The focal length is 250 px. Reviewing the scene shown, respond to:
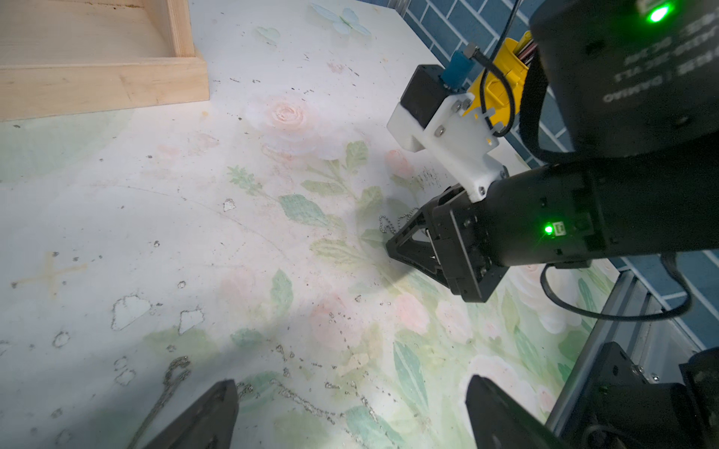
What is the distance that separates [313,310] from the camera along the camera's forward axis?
0.203m

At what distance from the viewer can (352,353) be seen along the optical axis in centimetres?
20.0

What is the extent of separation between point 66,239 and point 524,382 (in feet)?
1.294

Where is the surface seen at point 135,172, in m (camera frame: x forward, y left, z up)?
(0.199, 0.171, 0.051)

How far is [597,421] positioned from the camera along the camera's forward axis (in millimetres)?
253

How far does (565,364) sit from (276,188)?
36.6 centimetres

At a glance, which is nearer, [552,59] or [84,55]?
[552,59]

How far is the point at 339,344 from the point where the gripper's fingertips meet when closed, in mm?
108

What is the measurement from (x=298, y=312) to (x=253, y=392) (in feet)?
0.186

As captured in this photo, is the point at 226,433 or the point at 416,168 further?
the point at 416,168

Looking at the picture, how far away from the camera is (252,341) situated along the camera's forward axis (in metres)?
0.178

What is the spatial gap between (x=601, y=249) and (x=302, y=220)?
20.4 cm

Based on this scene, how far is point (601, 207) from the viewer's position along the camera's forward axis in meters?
0.119

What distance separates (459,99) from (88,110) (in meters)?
0.290

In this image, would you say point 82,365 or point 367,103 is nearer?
point 82,365

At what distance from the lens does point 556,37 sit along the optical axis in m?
0.095

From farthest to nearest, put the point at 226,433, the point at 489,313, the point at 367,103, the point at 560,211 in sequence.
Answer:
the point at 367,103 → the point at 489,313 → the point at 560,211 → the point at 226,433

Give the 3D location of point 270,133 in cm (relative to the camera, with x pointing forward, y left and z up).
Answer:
(27.0, 8.7, 10.7)

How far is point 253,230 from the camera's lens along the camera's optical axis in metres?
0.214

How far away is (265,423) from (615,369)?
15.50 inches

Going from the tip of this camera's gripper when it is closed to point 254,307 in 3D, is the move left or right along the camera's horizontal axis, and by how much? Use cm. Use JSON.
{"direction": "left", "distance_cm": 7.2}

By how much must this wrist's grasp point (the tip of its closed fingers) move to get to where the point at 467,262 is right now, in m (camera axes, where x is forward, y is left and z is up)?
(0.064, -0.073, 0.037)

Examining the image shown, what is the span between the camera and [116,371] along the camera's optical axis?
145mm

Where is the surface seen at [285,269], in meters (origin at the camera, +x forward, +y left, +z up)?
(0.209, 0.055, -0.022)

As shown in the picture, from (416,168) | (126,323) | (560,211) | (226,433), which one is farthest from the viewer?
(416,168)

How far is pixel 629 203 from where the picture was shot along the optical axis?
0.111m

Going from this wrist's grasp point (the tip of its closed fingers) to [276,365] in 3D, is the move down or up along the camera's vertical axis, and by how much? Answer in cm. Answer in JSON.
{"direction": "down", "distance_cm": 3.1}
